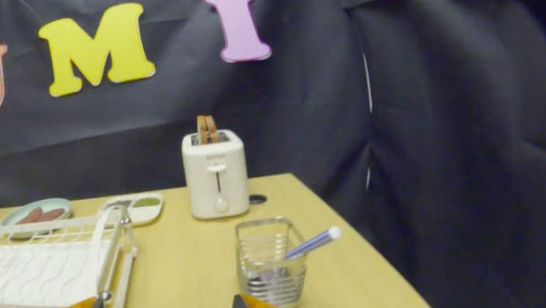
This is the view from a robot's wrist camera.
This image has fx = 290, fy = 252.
In the depth comparison of the single spoon located at [314, 242] and the surface at [312, 233], the closer one is the single spoon located at [314, 242].
In the depth comparison of the surface at [180, 119] and the surface at [371, 272], the closer one is the surface at [371, 272].
In the depth comparison of the surface at [151, 270] and the surface at [199, 34], the closer one is the surface at [151, 270].
In the depth comparison of the surface at [131, 45] and the surface at [318, 20], the closer one is the surface at [131, 45].
In the real scene, the surface at [151, 270] and the single spoon located at [314, 242] are separated by 27 cm, point to point.
The straight-line distance between the surface at [318, 20] and the surface at [371, 272] is 90 cm.
